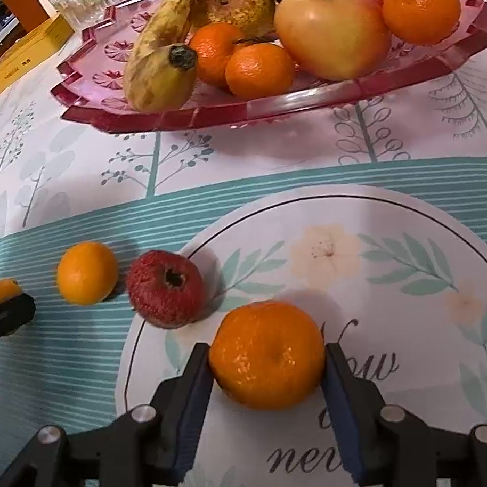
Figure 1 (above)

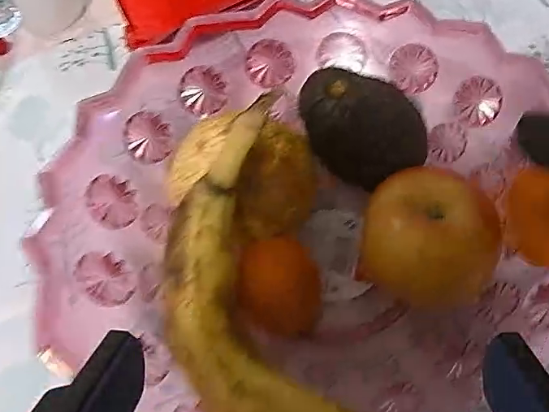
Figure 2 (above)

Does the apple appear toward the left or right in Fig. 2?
right

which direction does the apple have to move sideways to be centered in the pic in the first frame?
right

